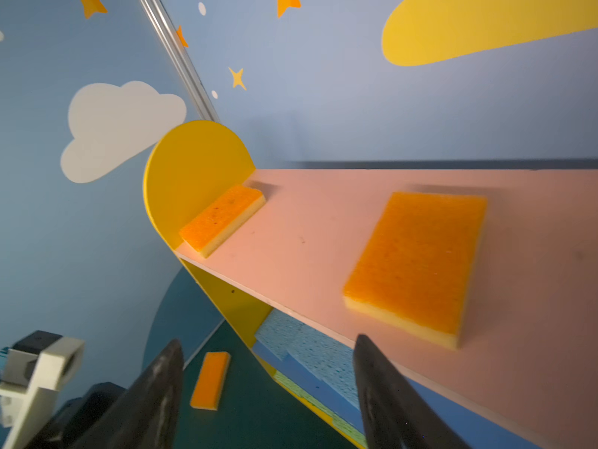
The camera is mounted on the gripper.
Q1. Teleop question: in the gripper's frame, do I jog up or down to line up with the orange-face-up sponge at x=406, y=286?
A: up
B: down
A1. B: down

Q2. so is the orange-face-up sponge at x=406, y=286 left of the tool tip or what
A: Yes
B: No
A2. B: No

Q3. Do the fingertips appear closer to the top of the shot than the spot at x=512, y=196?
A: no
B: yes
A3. A: no

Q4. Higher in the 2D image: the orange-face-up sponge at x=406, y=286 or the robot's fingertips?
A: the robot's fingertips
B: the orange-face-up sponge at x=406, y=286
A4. B: the orange-face-up sponge at x=406, y=286

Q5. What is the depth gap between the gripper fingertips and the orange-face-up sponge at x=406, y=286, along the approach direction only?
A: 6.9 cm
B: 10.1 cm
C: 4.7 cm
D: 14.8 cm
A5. A: 6.9 cm

